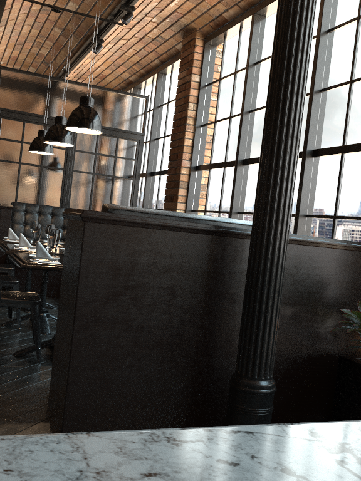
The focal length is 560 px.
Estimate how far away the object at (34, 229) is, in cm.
653.6
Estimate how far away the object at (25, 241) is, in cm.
529.8
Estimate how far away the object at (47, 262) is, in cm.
403.8
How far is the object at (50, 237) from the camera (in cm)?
553.4
